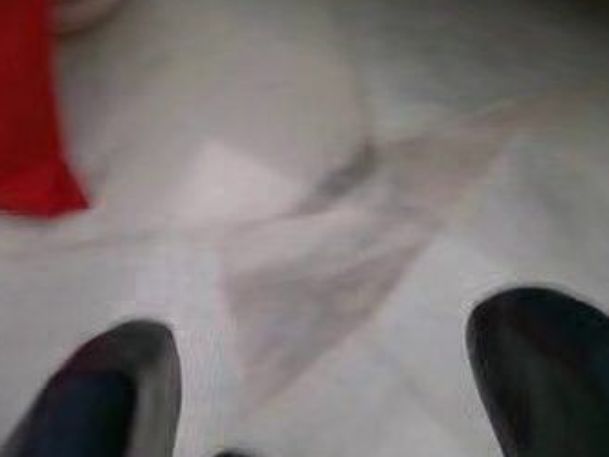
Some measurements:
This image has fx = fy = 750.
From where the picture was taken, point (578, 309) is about 3.4 inches away.
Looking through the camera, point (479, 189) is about 26.6 inches away.
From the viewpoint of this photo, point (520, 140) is 27.8 inches away.
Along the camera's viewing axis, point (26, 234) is 24.9 inches out.
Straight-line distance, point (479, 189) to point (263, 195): 7.5 inches.
